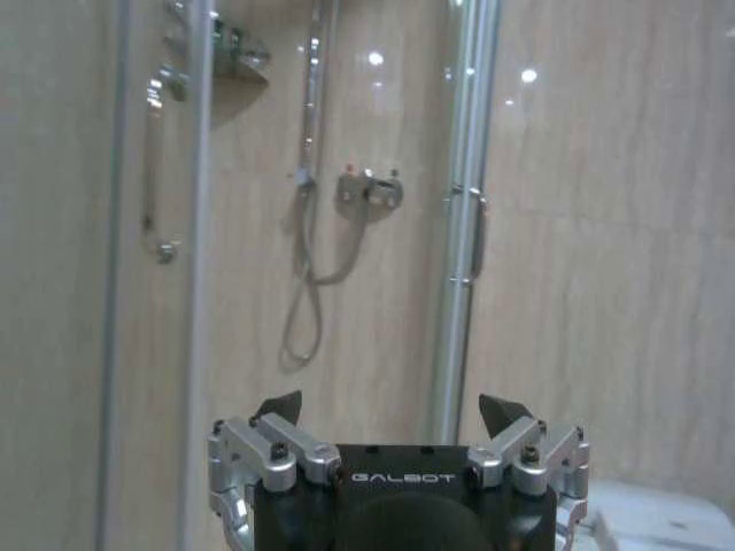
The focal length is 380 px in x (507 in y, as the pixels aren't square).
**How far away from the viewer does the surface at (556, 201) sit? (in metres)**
roughly 1.233 m

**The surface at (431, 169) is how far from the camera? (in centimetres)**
roughly 124.7 cm

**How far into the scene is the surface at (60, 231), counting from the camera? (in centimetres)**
roughly 77.1 cm

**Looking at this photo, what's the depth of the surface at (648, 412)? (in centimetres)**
roughly 123.6 cm

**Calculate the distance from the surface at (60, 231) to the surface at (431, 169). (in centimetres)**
roughly 98.2 cm

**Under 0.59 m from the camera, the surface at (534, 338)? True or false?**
false

